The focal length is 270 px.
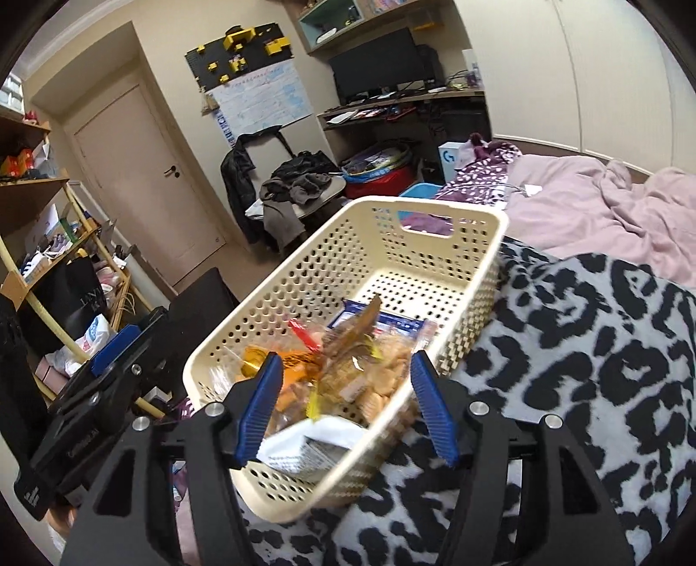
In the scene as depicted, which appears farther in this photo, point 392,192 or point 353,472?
point 392,192

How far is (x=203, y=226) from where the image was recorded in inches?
95.53

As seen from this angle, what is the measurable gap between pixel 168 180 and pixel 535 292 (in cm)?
282.1

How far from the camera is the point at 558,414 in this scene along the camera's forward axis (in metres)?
0.116

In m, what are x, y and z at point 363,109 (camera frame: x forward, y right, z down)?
(1.469, 0.109, -1.160)

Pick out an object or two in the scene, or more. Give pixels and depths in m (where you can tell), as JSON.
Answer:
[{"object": "snack packets", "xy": [348, 365], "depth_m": 0.184}, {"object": "basket", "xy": [348, 257], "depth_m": 0.329}, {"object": "pink duvet", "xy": [609, 209]}]

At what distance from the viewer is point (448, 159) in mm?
1144

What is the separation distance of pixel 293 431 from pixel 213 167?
197.1 centimetres

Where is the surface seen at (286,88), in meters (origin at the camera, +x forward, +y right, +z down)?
(1.639, -0.477, -1.560)

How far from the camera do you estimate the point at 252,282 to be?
6.091 ft

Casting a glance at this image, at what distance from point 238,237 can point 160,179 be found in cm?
105.8

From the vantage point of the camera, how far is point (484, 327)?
190 millimetres

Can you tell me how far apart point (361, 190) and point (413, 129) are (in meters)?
0.757

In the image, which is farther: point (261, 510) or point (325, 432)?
point (325, 432)

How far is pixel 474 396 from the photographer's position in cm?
15.3

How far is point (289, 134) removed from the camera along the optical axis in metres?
1.835

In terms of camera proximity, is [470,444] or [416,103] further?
[416,103]

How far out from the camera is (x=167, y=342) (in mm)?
117
